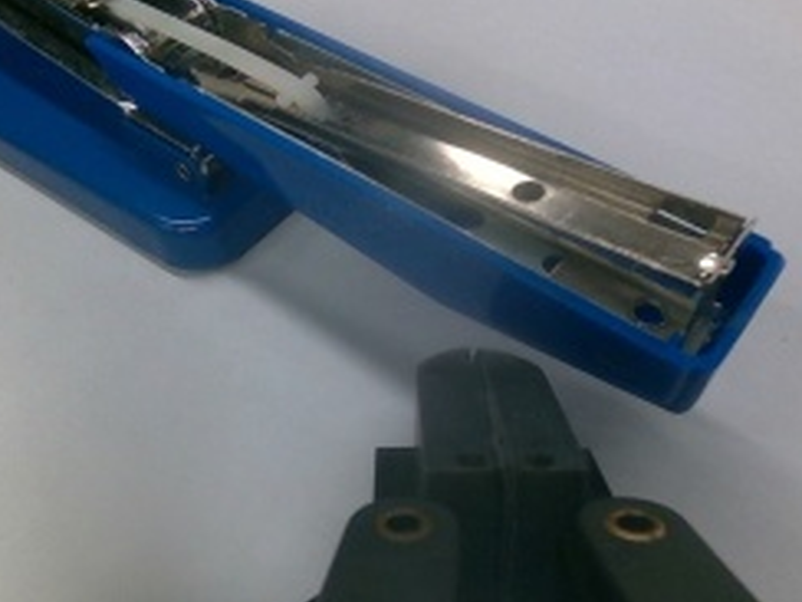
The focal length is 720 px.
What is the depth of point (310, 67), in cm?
11.6
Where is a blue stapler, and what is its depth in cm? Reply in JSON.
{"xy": [182, 110], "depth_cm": 11.8}
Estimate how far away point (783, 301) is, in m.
0.131
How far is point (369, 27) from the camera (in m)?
0.175
